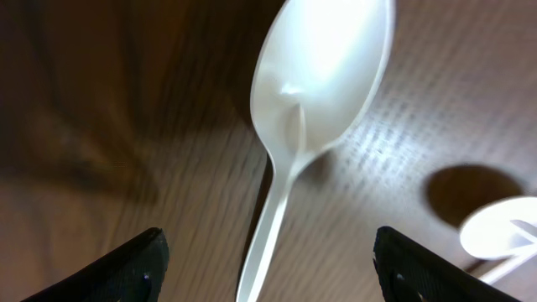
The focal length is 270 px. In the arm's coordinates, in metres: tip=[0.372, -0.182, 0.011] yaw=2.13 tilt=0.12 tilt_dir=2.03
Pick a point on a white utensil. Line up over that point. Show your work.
White utensil: pixel (320, 70)
Where the gripper would land: (259, 209)
Error right in the picture: about 0.021 m
Error up in the picture: about 0.058 m
Picture right, in the arm's axes = (cos(yaw), sin(yaw)) = (cos(2.13), sin(2.13)) = (-0.531, 0.848)
Picture up, in the arm's axes = (-sin(yaw), cos(yaw)) = (-0.848, -0.531)
Move = error right * picture right + error up * picture up = 0.021 * (-0.531, 0.848) + 0.058 * (-0.848, -0.531) = (-0.060, -0.013) m
New position = tip + move = (0.372, -0.182) + (-0.060, -0.013) = (0.312, -0.195) m
Distance to move = sqrt((-0.060)^2 + (-0.013)^2) = 0.061 m
Lined up to begin with (within 0.02 m)? 0.061 >= 0.02, so no
